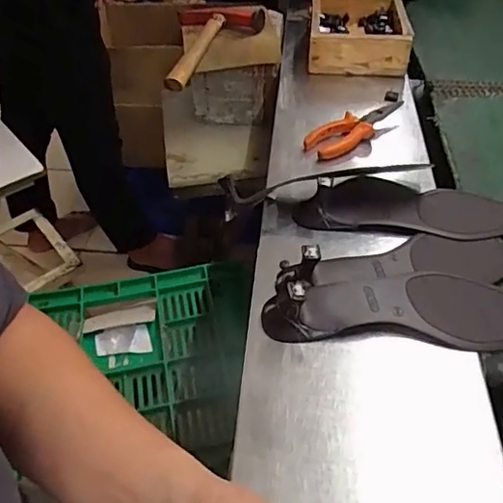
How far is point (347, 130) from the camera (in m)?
0.680
